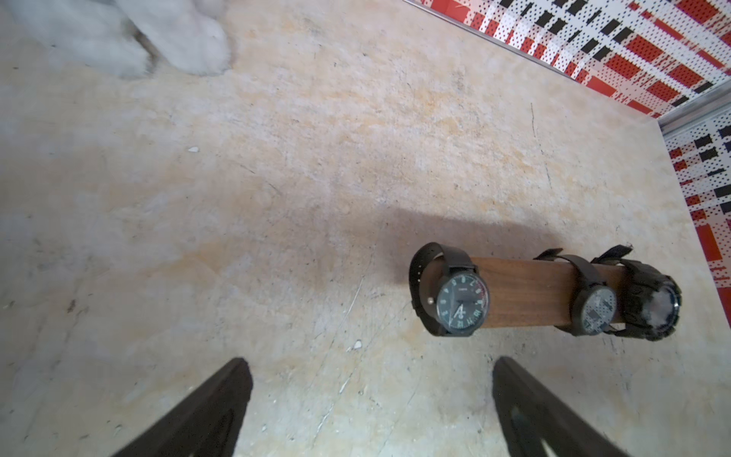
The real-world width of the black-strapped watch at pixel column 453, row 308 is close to 6 cm.
